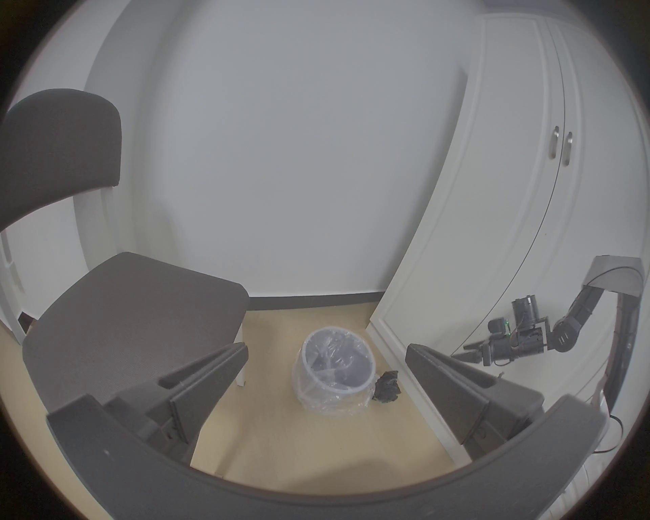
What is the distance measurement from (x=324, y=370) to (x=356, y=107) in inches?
35.78

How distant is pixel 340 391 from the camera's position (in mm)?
383

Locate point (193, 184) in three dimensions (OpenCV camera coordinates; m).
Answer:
(-0.434, -0.249, 0.464)

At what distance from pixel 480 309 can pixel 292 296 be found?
31.16 inches

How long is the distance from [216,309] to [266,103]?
1.970ft

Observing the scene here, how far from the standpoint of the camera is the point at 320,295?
0.94 meters

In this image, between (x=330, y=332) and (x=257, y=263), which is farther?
(x=257, y=263)

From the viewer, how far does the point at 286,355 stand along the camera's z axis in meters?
0.67

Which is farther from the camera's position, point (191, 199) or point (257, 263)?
point (257, 263)

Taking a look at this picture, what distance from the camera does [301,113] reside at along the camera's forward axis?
0.47 metres

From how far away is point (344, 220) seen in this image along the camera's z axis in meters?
0.76

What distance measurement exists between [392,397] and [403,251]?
0.79 m

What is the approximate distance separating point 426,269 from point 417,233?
0.494 ft

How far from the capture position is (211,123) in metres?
0.39

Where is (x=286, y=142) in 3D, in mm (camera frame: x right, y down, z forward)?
(-131, -395, 511)

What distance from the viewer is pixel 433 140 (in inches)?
27.13

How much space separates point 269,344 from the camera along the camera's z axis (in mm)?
688

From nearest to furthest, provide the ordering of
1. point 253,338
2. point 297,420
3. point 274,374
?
point 297,420
point 274,374
point 253,338

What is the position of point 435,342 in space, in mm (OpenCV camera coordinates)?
(410, 308, 549)

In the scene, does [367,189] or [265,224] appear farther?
[367,189]

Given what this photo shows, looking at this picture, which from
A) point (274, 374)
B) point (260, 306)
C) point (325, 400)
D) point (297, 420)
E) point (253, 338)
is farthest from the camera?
point (260, 306)

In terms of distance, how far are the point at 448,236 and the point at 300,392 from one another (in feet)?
2.25

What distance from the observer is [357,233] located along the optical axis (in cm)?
82.5
